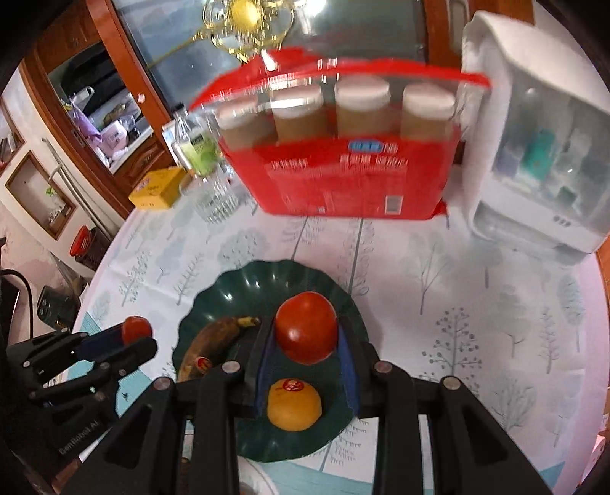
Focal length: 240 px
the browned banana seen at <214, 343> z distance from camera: 0.24 m
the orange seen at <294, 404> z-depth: 0.18 m
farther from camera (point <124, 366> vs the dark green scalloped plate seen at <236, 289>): The dark green scalloped plate seen at <236, 289>
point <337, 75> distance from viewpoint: 0.17 m
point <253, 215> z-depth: 0.39 m
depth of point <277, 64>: 0.17 m
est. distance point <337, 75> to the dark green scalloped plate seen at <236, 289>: 0.28 m
